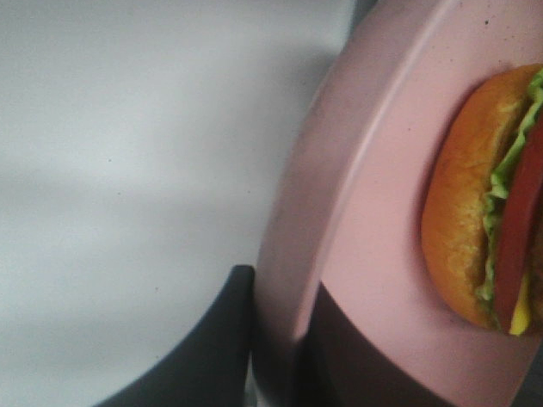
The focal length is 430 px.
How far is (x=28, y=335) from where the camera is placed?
0.19 meters

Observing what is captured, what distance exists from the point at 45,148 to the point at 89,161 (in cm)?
1.7

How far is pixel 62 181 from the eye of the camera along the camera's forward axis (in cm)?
17.6

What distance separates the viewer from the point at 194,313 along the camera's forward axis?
0.763ft

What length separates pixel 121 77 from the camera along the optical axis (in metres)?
0.18

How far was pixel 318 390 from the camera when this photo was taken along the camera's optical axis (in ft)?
0.23

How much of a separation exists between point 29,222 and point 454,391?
0.18 meters

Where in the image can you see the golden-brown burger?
(478,231)

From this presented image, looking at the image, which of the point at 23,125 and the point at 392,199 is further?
the point at 23,125

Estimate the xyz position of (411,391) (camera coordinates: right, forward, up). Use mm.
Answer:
(21, 66, -28)

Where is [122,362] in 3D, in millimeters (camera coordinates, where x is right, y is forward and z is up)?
(-73, 216, -78)

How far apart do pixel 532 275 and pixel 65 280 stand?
0.17 m

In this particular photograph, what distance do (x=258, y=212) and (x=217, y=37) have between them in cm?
9.3

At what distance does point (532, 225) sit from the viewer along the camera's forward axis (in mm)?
123

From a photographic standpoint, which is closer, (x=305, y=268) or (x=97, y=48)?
(x=305, y=268)

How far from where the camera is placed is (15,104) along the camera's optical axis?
159mm

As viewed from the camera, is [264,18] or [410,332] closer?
[410,332]

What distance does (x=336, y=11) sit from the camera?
0.23m
